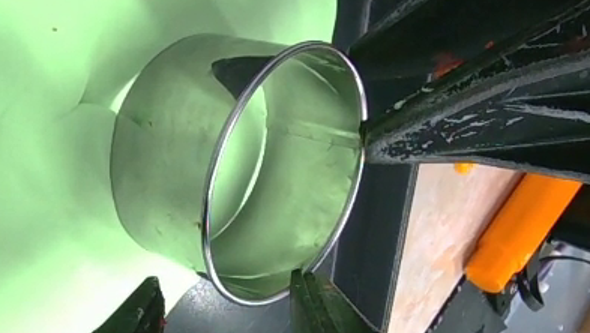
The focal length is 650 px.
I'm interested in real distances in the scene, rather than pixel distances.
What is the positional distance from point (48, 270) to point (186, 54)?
0.066 metres

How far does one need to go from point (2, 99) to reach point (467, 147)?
0.373 ft

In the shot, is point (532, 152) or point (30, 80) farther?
point (532, 152)

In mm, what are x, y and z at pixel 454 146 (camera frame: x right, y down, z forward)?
(40, -5, 170)

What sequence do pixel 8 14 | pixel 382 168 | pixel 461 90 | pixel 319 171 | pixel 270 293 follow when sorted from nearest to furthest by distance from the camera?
pixel 8 14 < pixel 461 90 < pixel 270 293 < pixel 319 171 < pixel 382 168

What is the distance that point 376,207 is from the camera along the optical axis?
27.2 centimetres

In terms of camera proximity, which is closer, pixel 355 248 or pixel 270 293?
pixel 270 293

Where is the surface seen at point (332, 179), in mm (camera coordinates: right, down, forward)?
(11, 4, 200)

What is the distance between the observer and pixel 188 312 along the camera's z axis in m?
0.217

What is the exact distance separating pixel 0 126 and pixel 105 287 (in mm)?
60

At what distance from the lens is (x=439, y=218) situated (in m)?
0.369

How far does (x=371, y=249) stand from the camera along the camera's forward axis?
279mm

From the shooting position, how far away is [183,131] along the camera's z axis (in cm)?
15.0

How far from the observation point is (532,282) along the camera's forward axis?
1.617 ft

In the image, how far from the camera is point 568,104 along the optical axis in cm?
15.6

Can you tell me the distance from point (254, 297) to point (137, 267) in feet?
0.130

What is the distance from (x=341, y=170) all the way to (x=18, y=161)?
0.309 ft

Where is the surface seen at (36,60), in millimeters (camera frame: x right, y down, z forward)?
(-57, -24, 141)

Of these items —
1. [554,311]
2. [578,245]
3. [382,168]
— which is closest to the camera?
[382,168]

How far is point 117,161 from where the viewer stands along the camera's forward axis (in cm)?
16.3

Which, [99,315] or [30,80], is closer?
[30,80]

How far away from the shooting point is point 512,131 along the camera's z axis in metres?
0.168

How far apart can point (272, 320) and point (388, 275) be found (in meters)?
0.055
